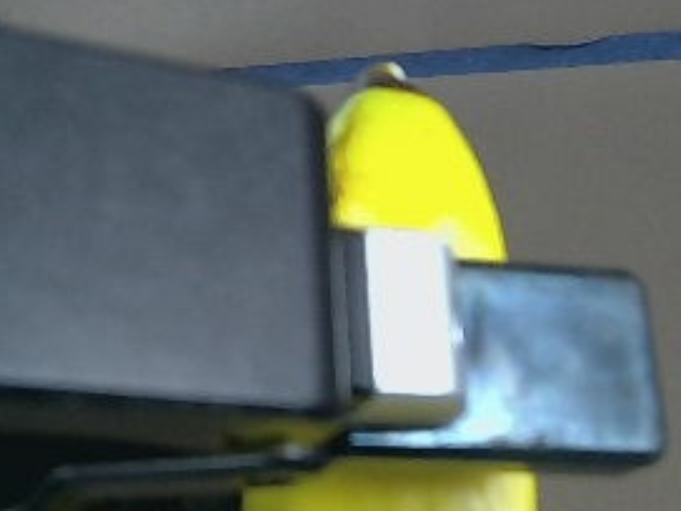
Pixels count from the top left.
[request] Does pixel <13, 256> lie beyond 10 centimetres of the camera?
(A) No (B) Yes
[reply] A
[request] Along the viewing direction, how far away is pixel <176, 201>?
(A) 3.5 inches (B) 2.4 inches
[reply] A
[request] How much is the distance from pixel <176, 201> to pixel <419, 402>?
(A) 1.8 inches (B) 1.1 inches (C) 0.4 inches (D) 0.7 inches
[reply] B
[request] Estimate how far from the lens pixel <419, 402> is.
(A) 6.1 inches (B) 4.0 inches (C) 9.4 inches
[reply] B
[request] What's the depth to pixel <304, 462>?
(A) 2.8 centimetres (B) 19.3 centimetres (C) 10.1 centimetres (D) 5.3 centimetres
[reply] C
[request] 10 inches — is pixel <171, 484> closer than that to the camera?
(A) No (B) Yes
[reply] B
